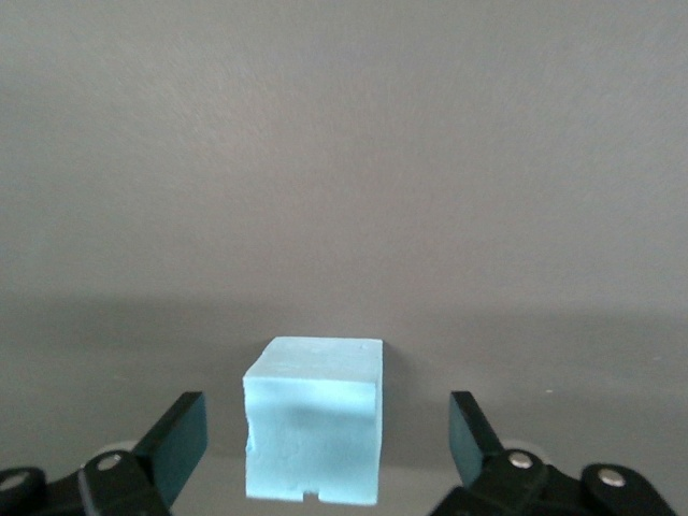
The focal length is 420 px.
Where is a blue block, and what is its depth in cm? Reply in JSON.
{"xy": [314, 430], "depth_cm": 17.9}
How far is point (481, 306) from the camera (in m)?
0.233
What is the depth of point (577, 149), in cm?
21.9
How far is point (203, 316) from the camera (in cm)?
24.5
